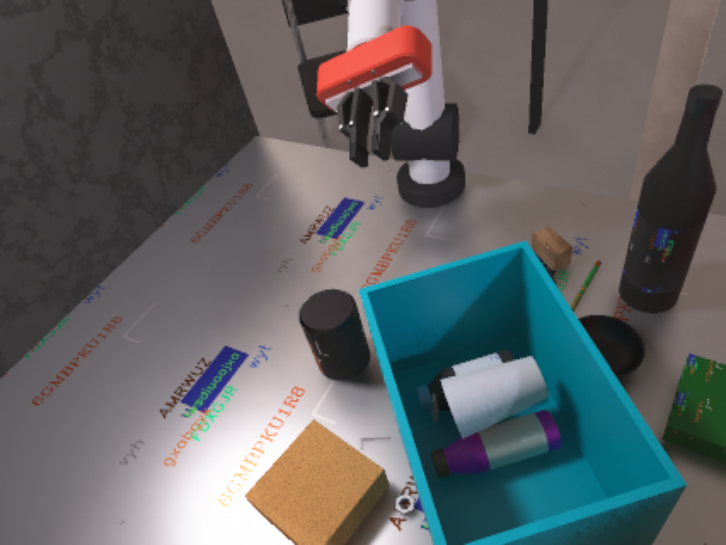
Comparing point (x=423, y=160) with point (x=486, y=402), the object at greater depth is point (x=423, y=160).
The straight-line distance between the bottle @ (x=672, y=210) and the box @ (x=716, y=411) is 23 centimetres.
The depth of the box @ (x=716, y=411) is 59 centimetres.
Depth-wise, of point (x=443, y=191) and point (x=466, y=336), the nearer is point (x=466, y=336).
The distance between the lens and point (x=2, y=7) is 76 centimetres.
